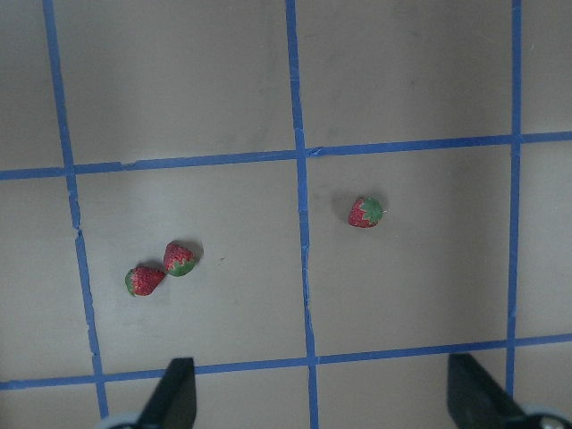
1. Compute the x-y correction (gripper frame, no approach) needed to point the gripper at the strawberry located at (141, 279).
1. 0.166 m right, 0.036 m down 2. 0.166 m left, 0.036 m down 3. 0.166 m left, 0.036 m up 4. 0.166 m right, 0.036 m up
2. 0.166 m left, 0.036 m down
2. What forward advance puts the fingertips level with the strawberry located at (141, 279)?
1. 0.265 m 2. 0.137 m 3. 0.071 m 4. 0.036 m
1. 0.265 m
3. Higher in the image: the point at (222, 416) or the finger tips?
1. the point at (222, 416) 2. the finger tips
2. the finger tips
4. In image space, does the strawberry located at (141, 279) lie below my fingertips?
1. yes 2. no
2. no
